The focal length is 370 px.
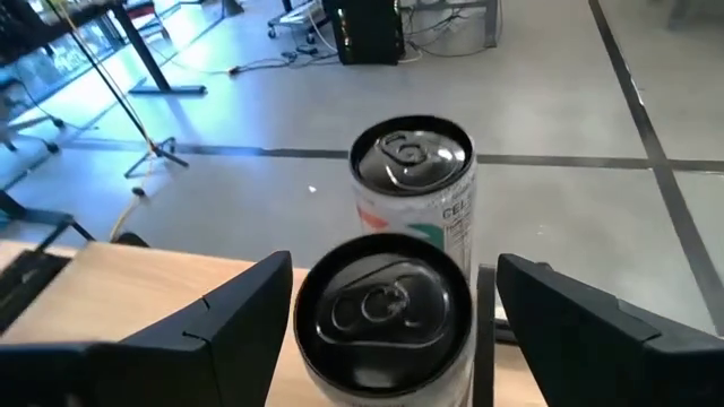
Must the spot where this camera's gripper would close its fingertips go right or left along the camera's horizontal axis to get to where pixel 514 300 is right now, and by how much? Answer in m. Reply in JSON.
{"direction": "right", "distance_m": 0.027}

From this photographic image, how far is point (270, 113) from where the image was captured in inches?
98.21

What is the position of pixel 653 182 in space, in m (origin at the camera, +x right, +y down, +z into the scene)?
(1.236, -0.089, 1.581)

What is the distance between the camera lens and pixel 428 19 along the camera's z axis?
301.3 centimetres

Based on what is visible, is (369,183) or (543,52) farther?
(543,52)

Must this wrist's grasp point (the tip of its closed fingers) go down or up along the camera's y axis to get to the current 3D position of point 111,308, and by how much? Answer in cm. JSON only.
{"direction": "down", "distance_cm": 7.3}

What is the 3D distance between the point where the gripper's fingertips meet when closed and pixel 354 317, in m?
0.021

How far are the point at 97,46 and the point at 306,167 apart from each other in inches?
100.03

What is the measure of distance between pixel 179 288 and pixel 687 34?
3256 millimetres

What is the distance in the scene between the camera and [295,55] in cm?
309.3

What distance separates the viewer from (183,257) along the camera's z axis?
1.137 ft

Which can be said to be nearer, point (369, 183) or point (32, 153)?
point (369, 183)

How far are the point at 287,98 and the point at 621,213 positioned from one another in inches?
83.22

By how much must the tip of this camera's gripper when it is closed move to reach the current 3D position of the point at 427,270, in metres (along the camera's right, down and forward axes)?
(0.007, 0.002, 0.005)

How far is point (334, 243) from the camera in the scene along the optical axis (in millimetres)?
1625

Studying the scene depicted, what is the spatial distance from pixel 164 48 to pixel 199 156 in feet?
6.713

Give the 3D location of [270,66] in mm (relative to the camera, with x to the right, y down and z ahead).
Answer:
(-817, -1138, 3032)

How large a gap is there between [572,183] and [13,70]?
3.602m

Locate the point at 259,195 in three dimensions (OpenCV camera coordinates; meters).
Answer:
(-0.579, -0.043, 1.934)

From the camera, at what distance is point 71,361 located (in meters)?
0.034

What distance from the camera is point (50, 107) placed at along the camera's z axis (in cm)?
286.7

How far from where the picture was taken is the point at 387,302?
0.109 metres

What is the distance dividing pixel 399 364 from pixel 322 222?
164.3 centimetres

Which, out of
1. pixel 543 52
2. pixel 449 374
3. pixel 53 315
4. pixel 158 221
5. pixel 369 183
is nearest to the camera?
pixel 449 374

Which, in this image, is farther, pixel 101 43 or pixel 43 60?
pixel 101 43

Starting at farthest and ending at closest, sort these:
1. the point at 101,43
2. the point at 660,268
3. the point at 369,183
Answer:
1. the point at 101,43
2. the point at 660,268
3. the point at 369,183

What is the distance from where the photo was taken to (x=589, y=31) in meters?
2.611
